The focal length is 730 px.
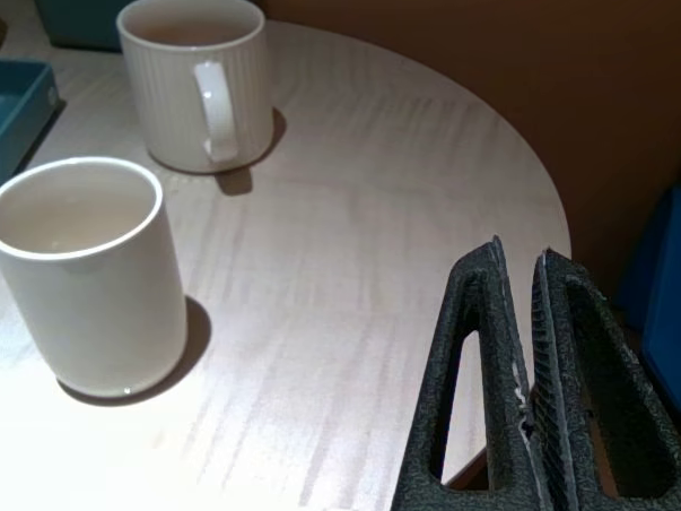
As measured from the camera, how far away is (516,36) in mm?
750

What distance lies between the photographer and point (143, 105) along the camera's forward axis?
0.537 m

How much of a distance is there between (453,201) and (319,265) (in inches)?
4.51

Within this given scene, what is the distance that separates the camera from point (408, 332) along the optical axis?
41.9 cm

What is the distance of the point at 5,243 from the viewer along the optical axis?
32.5 centimetres

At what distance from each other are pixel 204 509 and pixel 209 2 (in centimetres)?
36.7

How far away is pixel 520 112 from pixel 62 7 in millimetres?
454

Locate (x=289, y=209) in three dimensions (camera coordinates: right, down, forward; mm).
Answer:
(-33, -31, 517)

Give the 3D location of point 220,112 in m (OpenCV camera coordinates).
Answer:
(-0.072, -0.089, 0.483)

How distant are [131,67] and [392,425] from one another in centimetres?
30.7

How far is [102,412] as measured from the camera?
388 millimetres

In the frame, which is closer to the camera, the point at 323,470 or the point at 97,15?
the point at 323,470

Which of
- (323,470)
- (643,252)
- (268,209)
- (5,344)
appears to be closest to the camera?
(323,470)

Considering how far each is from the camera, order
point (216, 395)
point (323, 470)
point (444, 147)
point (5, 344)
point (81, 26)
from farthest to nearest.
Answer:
point (81, 26) → point (444, 147) → point (5, 344) → point (216, 395) → point (323, 470)

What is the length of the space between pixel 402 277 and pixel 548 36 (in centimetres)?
41.4

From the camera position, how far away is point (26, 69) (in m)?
0.604

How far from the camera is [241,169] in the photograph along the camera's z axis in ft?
1.826

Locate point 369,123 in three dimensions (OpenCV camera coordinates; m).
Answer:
(0.026, -0.107, 0.605)

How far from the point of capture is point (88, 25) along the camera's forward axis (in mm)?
680

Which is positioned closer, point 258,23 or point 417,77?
point 258,23

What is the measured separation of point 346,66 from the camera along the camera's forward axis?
2.237 ft

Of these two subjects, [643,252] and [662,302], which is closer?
[662,302]

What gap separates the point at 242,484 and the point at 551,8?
1.904 ft
